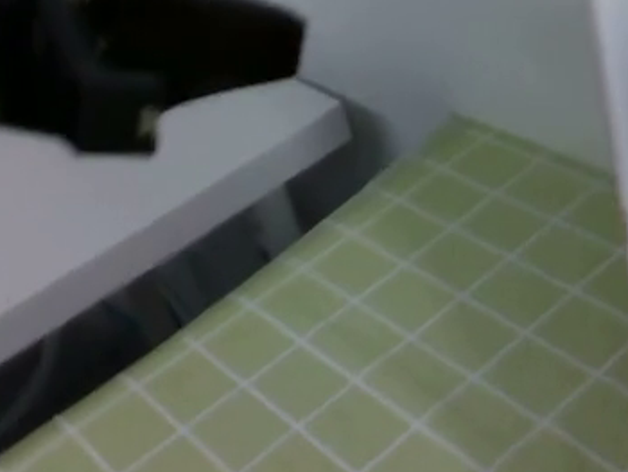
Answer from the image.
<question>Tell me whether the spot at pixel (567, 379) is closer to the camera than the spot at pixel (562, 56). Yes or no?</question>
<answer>Yes</answer>
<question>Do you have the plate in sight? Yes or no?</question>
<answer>No</answer>
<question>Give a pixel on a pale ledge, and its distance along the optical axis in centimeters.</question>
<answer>(70, 212), 74.7 cm</answer>
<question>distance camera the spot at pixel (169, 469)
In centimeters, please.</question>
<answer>Maybe 55.1 cm.</answer>
